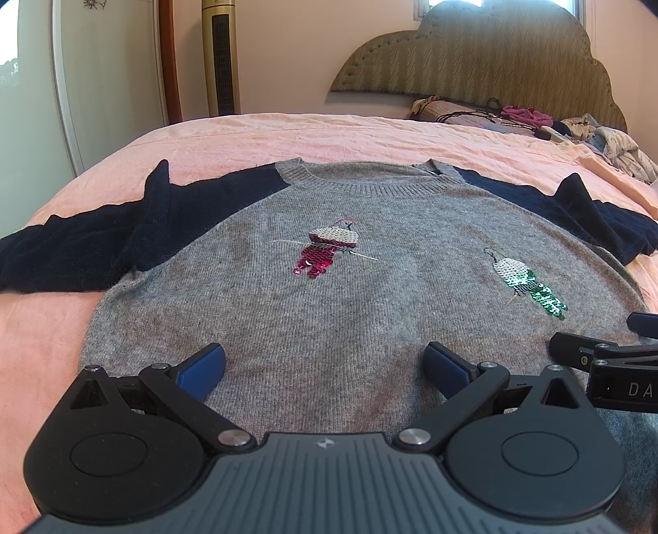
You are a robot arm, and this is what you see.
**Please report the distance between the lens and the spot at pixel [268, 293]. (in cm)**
around 18.0 cm

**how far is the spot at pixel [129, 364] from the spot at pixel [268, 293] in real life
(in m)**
around 0.092 m

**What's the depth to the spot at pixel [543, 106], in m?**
around 1.208 m

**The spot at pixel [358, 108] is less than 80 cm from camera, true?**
no

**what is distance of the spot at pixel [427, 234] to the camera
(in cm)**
around 23.8 cm

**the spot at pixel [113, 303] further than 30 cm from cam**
no

